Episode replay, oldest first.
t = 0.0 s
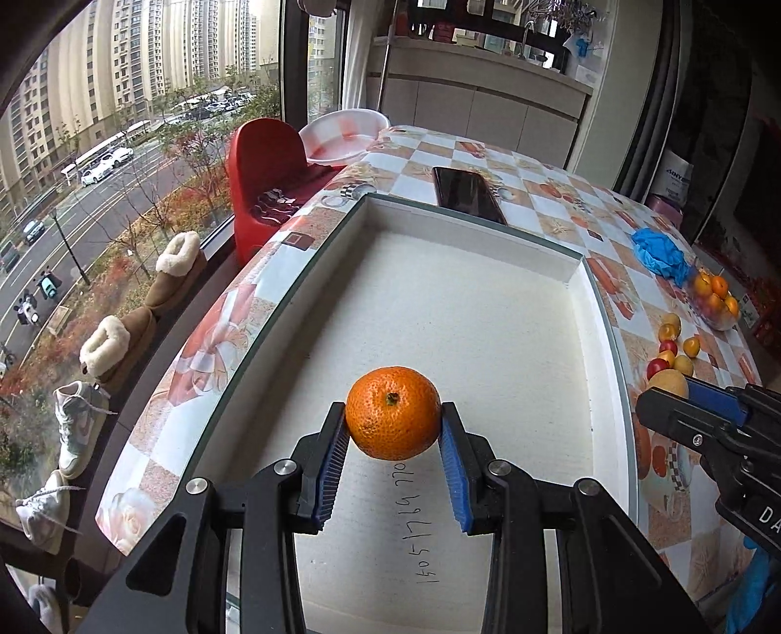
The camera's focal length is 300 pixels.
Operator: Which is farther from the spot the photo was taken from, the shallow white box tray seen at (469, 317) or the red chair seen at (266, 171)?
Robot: The red chair is the more distant one.
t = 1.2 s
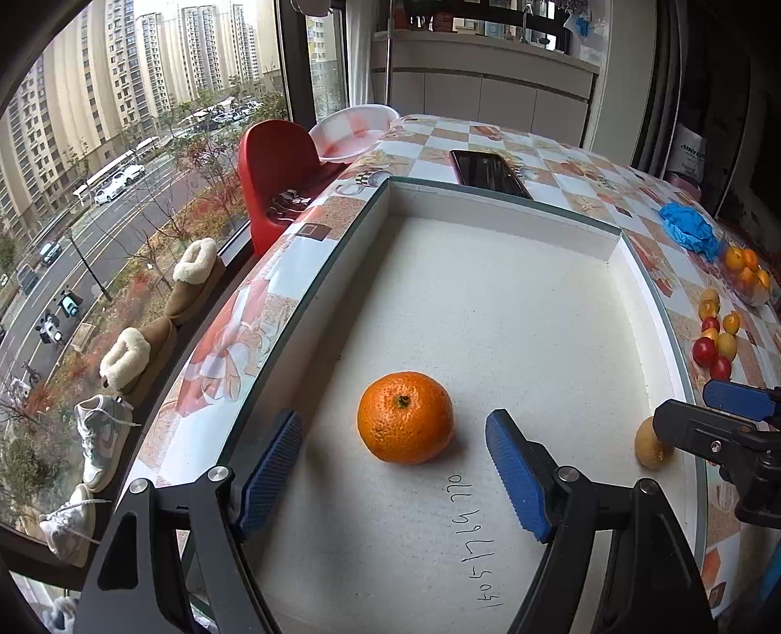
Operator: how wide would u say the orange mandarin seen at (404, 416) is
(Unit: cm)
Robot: Around 3.6 cm across.
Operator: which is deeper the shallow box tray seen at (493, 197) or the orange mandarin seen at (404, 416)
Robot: Probably the shallow box tray.
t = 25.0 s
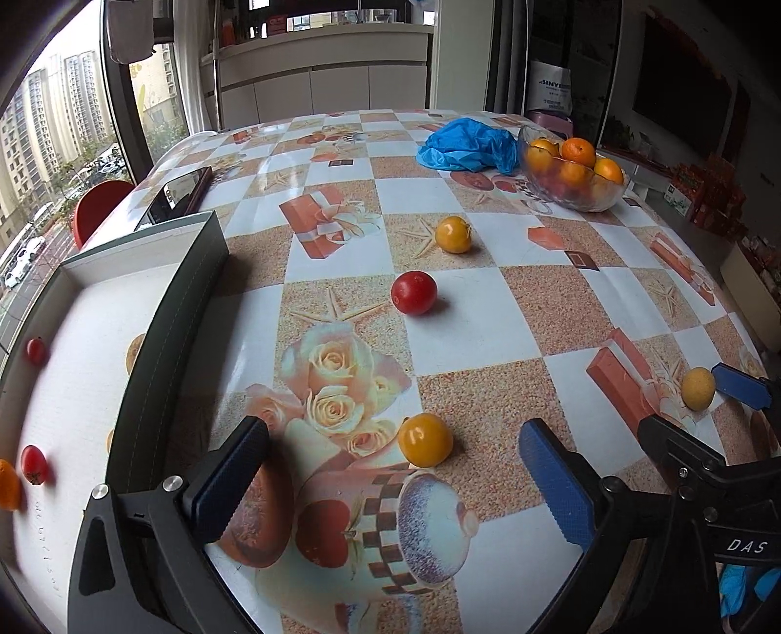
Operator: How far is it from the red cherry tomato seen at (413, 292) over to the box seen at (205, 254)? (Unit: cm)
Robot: I'd say 12.6 cm.
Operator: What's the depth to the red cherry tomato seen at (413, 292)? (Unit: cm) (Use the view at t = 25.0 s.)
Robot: The camera is 13.9 cm from the red cherry tomato seen at (413, 292).
